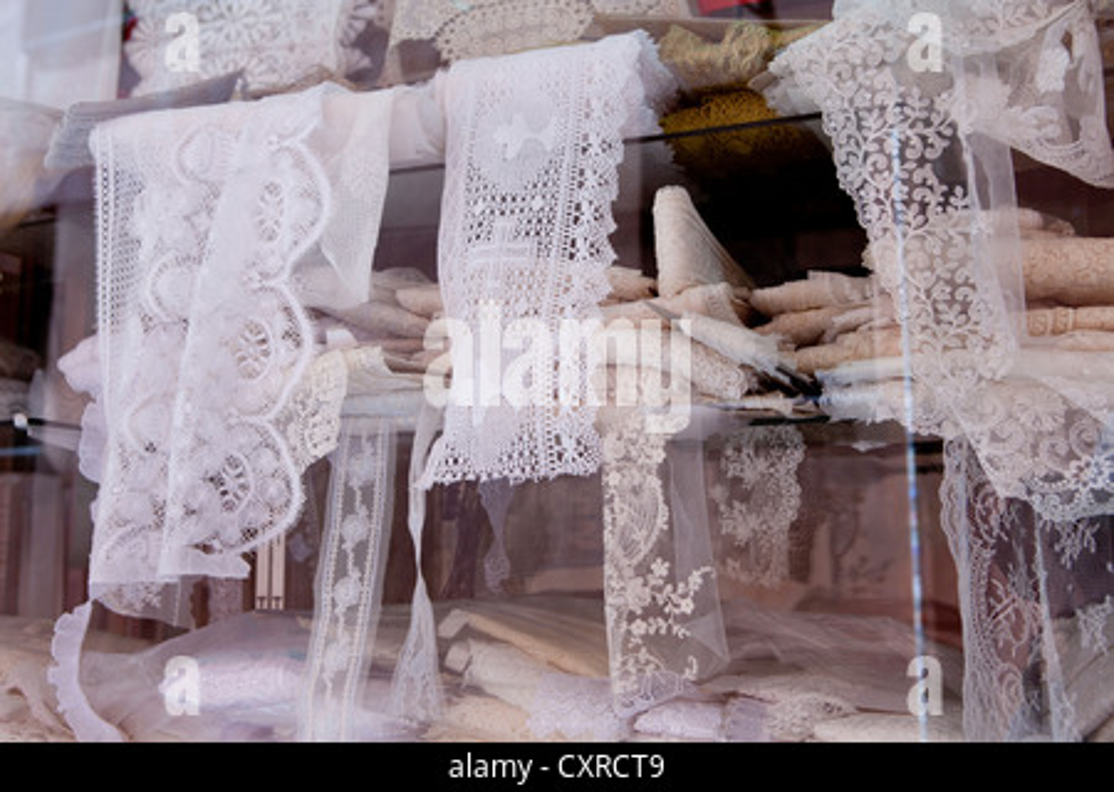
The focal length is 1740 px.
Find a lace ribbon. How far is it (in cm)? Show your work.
Location: (216, 330)
Endpoints: (157, 617), (276, 97)
Size in pixels = sqrt((276 - 157)^2 + (617 - 97)^2) = 533 px
Physical size: about 39.1 cm
Distance from the camera = focal length * physical size / size in pixels = 1740 * 39.1 / 533 = 127.6 cm
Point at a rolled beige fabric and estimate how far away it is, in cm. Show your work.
Location: (813, 293)
Endpoints: (751, 303), (875, 285)
Size in pixels = sqrt((875 - 751)^2 + (303 - 285)^2) = 125 px
Physical size: about 9.2 cm
Distance from the camera = focal length * physical size / size in pixels = 1740 * 9.2 / 125 = 128.1 cm
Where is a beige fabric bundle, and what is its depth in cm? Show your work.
Location: (689, 248)
Endpoints: (657, 194), (746, 293)
Size in pixels = sqrt((746 - 657)^2 + (293 - 194)^2) = 133 px
Physical size: about 9.8 cm
Distance from the camera = focal length * physical size / size in pixels = 1740 * 9.8 / 133 = 128.2 cm
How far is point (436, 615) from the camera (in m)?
1.364
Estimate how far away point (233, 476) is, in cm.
125.1
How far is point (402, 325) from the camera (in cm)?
131.4
